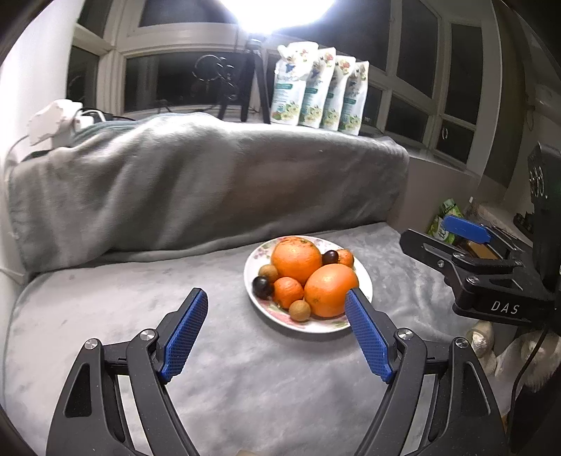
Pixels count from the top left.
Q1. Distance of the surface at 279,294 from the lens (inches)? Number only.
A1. 10.0

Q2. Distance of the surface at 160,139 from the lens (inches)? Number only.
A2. 9.3

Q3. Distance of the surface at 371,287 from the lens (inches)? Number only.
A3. 10.9

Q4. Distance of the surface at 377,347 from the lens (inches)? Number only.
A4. 2.9

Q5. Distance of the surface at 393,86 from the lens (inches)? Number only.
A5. 42.4

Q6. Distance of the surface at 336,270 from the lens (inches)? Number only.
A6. 9.8

